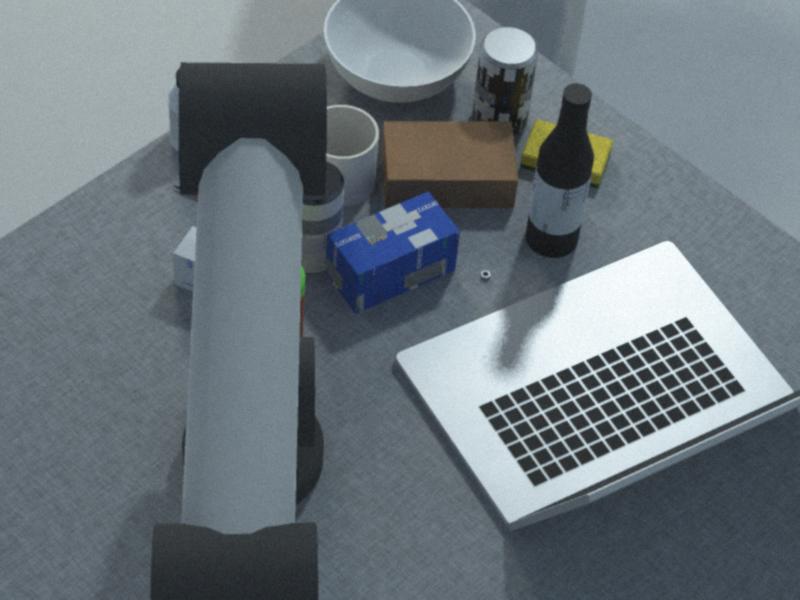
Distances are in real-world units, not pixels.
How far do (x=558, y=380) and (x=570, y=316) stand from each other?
8.8 cm

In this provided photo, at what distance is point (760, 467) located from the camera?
6.834 ft

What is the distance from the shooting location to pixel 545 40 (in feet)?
11.151

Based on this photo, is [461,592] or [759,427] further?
[759,427]

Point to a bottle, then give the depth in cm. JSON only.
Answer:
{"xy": [562, 178], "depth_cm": 213.9}

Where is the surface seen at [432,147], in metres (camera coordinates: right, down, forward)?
(0.037, -0.172, 2.271)

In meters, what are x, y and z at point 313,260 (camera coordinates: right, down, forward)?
(-0.094, -0.043, 2.187)

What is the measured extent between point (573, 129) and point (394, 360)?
0.308 metres

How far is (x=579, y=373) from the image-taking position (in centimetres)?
212.9

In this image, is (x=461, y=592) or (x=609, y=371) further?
(x=609, y=371)

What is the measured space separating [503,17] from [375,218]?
4.360 feet

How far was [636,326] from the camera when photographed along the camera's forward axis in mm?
2174

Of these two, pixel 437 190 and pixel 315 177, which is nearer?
pixel 315 177

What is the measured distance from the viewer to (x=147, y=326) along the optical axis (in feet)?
7.057

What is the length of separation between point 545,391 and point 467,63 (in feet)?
1.464

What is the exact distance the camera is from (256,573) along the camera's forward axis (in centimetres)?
141.9

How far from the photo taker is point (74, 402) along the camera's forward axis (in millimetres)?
2085

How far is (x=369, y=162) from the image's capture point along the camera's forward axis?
2235 millimetres

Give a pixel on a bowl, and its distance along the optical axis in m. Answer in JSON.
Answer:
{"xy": [399, 46], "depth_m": 2.428}
